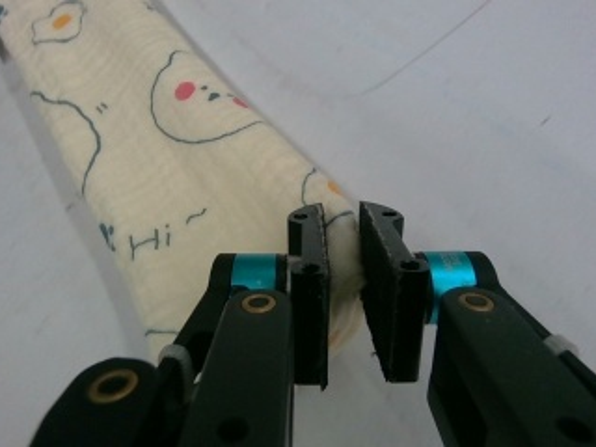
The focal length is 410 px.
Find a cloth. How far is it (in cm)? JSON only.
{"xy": [194, 181], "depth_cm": 13.5}
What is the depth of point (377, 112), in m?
0.158
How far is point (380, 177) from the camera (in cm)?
14.6
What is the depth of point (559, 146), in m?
0.136
